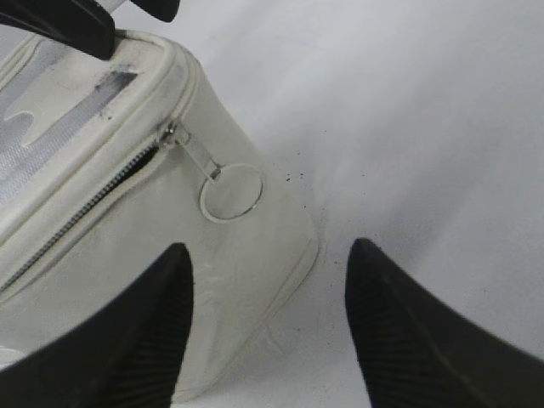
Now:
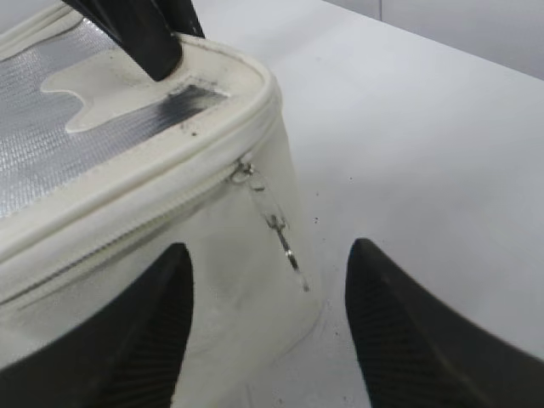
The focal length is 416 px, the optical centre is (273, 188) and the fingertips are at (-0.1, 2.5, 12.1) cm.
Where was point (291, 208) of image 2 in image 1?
[246, 159]
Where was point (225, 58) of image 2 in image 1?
[141, 42]
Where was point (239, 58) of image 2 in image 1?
[151, 40]
